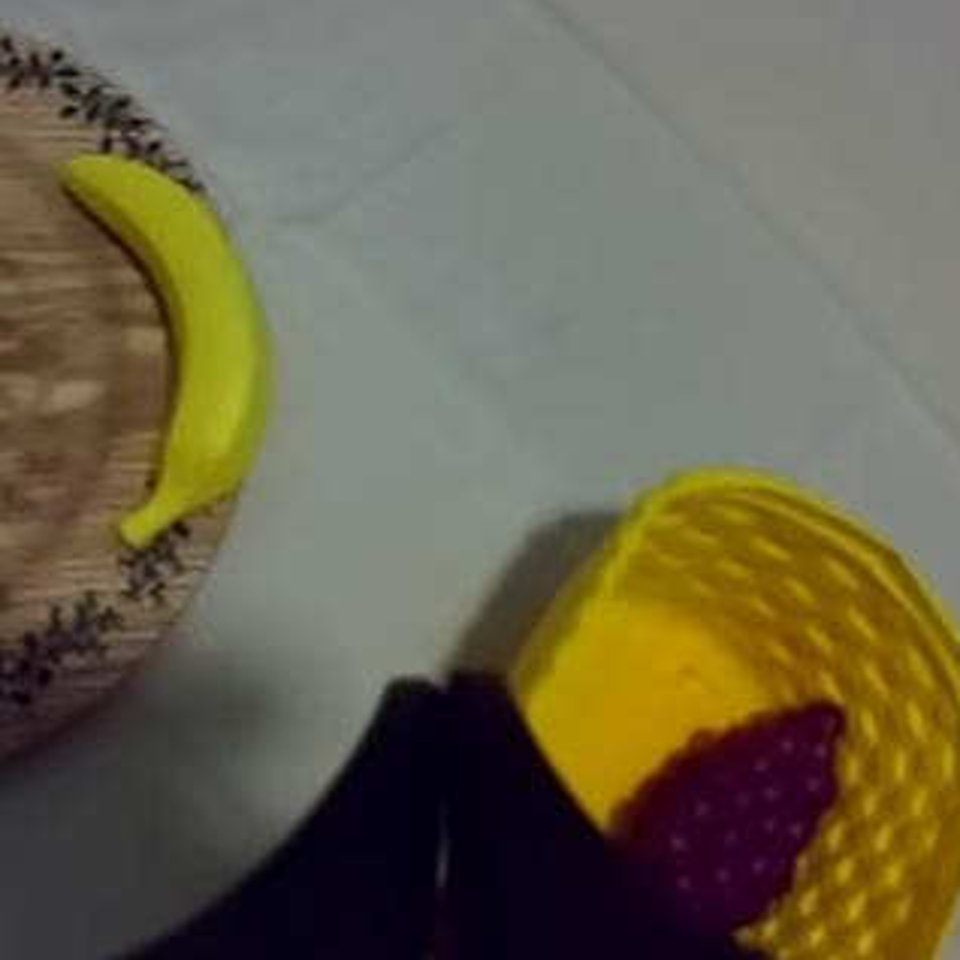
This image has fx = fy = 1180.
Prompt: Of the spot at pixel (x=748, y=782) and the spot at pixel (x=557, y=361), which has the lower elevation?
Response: The spot at pixel (x=557, y=361)

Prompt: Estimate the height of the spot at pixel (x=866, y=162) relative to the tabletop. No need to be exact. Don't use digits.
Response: Six centimetres

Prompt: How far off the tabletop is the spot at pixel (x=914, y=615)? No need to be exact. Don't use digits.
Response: Nine centimetres

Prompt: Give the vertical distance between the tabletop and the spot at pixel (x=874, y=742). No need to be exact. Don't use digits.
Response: Four centimetres

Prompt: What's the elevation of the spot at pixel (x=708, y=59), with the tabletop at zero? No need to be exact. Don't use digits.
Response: Four centimetres

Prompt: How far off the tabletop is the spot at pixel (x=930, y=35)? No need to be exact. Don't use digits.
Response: Twelve centimetres

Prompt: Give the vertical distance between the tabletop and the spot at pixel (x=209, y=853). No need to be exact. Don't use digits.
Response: Zero centimetres

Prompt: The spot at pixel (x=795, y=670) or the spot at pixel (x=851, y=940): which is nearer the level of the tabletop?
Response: The spot at pixel (x=795, y=670)

